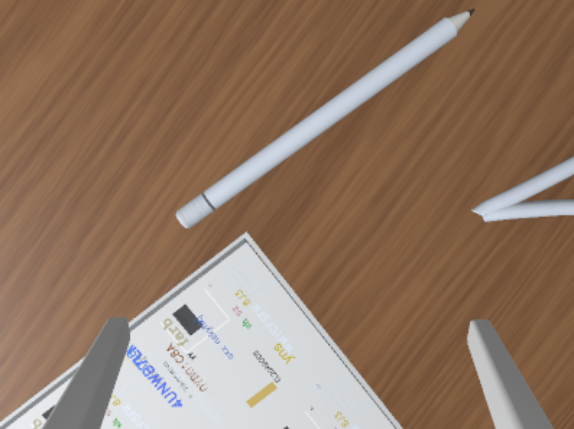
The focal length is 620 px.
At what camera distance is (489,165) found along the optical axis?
245mm

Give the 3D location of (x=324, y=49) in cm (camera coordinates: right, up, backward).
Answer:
(1.4, 6.2, -23.6)

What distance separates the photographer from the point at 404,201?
0.803ft

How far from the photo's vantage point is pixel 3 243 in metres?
0.236

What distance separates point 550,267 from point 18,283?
0.210 m

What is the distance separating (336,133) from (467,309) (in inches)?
3.51

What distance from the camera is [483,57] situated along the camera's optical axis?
9.46 inches

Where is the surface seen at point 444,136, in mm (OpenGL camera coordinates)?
(61, 30, -243)

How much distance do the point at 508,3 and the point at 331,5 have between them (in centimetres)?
6.8

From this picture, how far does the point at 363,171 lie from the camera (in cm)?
24.2

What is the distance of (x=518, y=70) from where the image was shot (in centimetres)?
24.2

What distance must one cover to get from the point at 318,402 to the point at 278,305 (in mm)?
39

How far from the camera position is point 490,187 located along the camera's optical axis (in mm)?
246

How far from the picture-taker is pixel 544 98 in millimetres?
244
